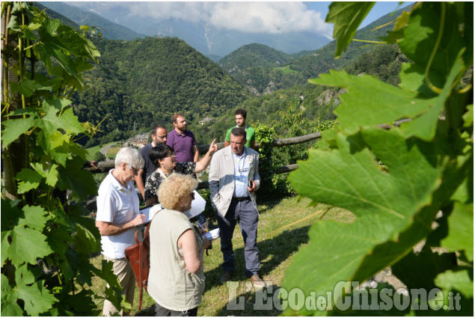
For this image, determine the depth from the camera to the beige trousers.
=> 3.35m.
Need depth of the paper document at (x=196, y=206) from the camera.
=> 3.65m.
